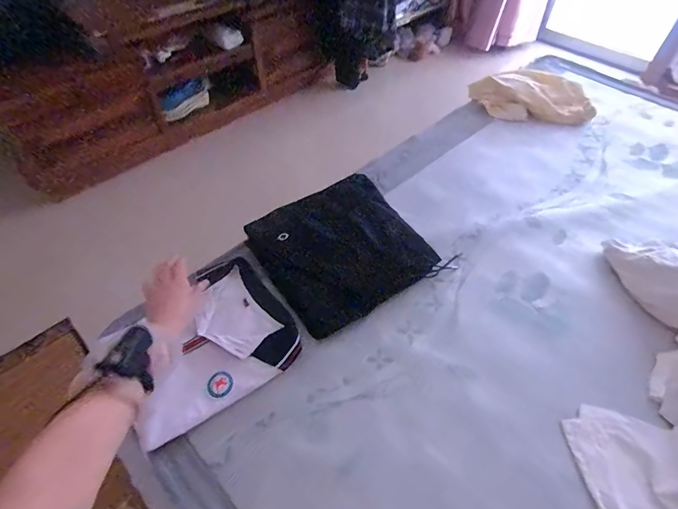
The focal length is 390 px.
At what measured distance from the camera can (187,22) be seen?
1.47 metres

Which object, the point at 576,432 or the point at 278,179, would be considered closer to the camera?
the point at 576,432

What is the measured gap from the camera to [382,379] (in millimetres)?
698

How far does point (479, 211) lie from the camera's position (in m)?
0.99

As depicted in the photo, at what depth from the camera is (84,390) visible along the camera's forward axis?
43.9 centimetres

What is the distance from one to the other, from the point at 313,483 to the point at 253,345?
24.3cm

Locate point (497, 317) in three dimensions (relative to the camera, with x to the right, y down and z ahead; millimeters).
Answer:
(326, 129, 785)

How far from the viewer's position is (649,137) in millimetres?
1129

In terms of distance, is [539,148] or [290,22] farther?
[290,22]

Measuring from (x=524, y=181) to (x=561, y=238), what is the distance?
0.742 ft

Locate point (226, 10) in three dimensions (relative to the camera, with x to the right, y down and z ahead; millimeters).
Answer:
(-444, -964, 1545)

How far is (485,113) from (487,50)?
4.899 feet

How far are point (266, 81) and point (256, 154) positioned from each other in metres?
0.41

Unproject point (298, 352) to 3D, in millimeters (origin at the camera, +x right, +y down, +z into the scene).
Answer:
(-71, 172, 684)

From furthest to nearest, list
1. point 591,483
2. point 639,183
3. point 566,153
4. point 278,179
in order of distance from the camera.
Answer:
point 278,179 → point 566,153 → point 639,183 → point 591,483

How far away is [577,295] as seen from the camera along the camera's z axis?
806 millimetres

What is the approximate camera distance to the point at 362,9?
1.81 m

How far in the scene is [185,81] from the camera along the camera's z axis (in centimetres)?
162.3

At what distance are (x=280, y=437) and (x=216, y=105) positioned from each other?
163.4cm

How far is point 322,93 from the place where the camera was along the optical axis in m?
2.20

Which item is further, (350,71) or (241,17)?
(350,71)

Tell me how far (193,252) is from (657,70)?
229.1 centimetres

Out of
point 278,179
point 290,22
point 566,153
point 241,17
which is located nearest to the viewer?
point 566,153
